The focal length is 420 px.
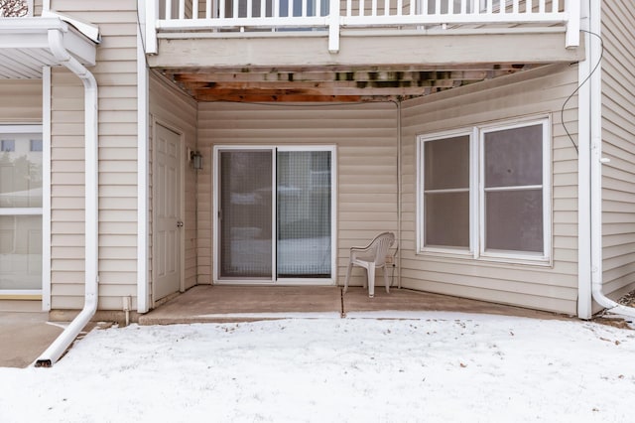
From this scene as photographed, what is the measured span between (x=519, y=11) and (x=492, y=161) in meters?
1.51

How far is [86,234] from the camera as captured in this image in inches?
152

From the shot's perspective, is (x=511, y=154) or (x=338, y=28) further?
(x=511, y=154)

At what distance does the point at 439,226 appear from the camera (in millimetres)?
5070

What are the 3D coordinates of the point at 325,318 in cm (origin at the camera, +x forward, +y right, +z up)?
(396, 8, -100)

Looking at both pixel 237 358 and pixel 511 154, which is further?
pixel 511 154

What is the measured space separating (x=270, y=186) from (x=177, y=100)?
1.52 metres

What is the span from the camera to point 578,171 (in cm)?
388

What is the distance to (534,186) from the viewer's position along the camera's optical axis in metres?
4.24

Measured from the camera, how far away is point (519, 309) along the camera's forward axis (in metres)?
4.27

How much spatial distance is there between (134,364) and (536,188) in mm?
3903

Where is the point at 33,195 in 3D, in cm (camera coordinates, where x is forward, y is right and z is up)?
(430, -288, 17)

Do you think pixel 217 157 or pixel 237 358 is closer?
pixel 237 358

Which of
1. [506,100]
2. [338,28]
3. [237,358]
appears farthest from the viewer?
[506,100]

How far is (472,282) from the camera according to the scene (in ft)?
15.3

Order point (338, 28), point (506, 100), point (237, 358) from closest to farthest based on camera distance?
point (237, 358) < point (338, 28) < point (506, 100)

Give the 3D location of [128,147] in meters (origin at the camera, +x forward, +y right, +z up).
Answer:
(3.94, -1.76, 0.59)

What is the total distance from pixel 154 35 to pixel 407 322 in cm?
345

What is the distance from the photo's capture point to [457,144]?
4.88m

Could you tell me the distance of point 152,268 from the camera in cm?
409

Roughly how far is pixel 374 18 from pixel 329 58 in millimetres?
499

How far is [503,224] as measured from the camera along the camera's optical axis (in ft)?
14.8

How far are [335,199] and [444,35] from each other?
237 cm
